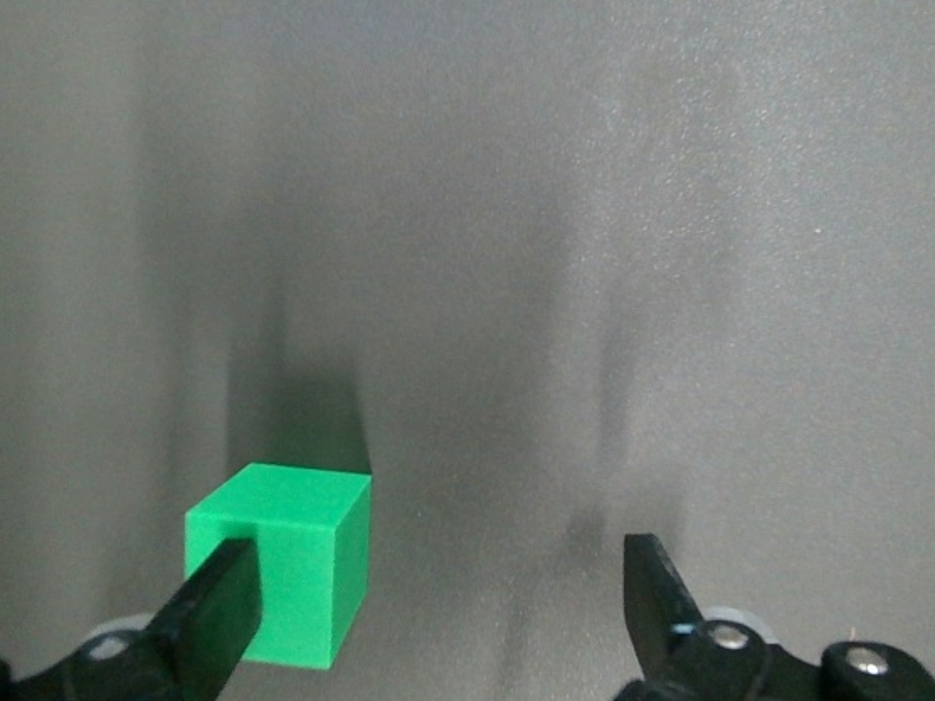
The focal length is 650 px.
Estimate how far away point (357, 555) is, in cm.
16.5
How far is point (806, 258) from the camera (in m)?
0.162
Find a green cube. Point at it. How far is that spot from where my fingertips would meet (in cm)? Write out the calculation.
Where the fingertips would meet: pixel (443, 581), depth ~ 16.4 cm
Green cube: pixel (286, 555), depth ~ 14.4 cm
Forward = object depth - fingertip depth = 14.4 - 16.4 = -2.0 cm
Right of the fingertips ~ -3.3 cm
Down from the fingertips ~ -1.3 cm
Distance = sqrt(forward**2 + right**2 + down**2) = sqrt((-2.0)**2 + (-3.3)**2 + (-1.3)**2) = 4.1 cm
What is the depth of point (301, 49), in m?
0.163
